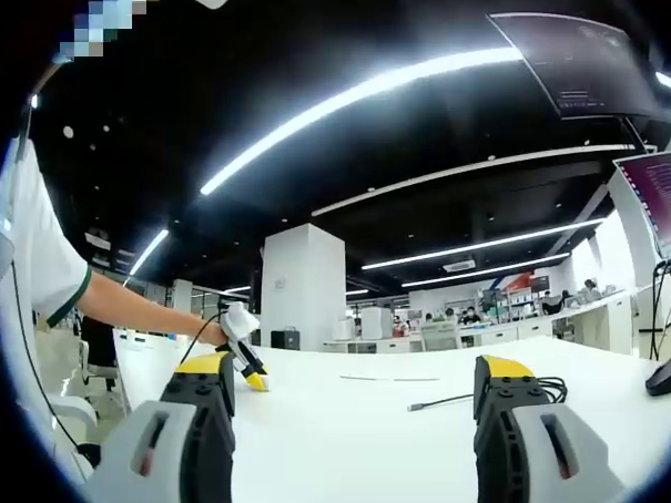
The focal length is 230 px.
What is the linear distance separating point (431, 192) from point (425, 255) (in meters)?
2.061

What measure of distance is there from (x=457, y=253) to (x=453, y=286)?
0.955 m

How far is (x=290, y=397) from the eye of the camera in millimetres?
424

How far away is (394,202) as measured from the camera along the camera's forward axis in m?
3.447

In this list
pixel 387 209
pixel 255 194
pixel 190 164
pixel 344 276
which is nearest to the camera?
pixel 190 164

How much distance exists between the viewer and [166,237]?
4.195 metres

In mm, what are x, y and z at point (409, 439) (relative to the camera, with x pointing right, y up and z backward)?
(85, -229, -206)

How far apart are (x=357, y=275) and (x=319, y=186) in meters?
2.818

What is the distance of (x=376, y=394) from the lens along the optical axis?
430 millimetres

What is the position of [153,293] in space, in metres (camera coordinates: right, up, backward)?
(-5.517, -1.187, -5.408)

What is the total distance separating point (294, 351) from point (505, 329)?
2.052 meters

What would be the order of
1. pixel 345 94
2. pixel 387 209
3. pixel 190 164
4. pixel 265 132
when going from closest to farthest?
pixel 345 94, pixel 265 132, pixel 190 164, pixel 387 209

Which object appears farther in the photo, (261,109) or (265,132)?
(265,132)

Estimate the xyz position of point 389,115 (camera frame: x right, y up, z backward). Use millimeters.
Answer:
(527, 1392, -2058)

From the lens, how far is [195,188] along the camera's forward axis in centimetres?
299.3

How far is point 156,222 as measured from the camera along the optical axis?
12.065ft

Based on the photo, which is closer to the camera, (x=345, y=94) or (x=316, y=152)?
(x=345, y=94)

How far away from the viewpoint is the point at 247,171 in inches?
109.94

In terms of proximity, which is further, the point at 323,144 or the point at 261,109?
the point at 323,144

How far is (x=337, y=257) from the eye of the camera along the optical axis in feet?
13.923

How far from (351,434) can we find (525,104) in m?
2.963

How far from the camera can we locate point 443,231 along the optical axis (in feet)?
13.516

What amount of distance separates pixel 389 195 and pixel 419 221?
0.946m
